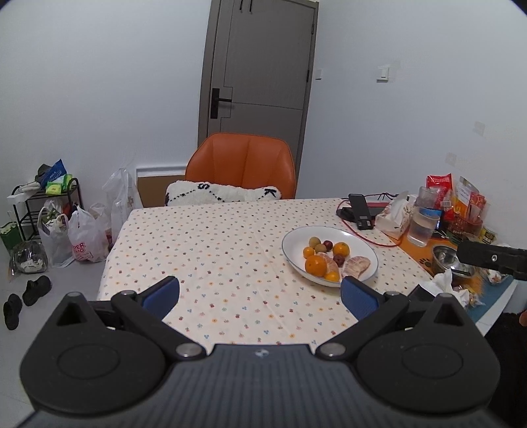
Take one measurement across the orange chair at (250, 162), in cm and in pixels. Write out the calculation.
Real span: about 44.7 cm
Opposite edges: (194, 152), (295, 171)
Apparent span = sqrt((295 - 194)^2 + (171 - 152)^2) = 103 px
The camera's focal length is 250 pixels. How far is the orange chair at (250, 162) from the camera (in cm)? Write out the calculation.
Depth = focal length * real span / apparent span = 250 * 44.7 / 103 = 108.5 cm
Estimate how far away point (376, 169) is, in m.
1.290
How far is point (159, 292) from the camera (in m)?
0.112
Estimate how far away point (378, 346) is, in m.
0.056
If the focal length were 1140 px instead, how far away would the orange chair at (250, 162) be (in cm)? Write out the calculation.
Depth = focal length * real span / apparent span = 1140 * 44.7 / 103 = 494.7 cm
